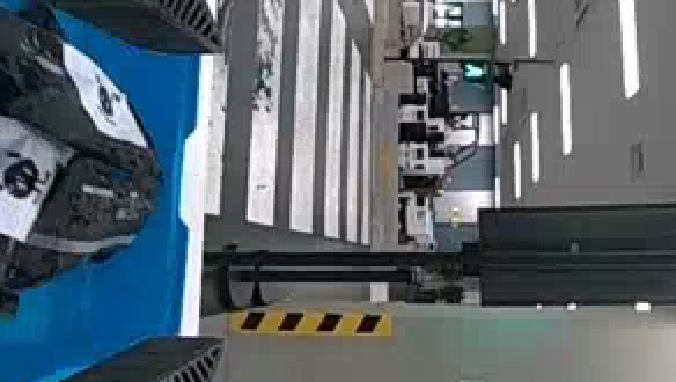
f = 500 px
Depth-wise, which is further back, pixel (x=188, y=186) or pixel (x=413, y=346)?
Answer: Pixel (x=413, y=346) lies farther out.
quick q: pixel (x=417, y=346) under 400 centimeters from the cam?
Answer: Yes
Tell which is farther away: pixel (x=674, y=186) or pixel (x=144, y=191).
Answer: That's pixel (x=674, y=186).
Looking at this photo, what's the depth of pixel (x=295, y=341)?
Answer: Its depth is about 246 centimeters.
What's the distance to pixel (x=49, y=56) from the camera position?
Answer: Roughly 33 centimeters.
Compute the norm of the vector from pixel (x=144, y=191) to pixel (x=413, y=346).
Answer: I get 212 centimeters.
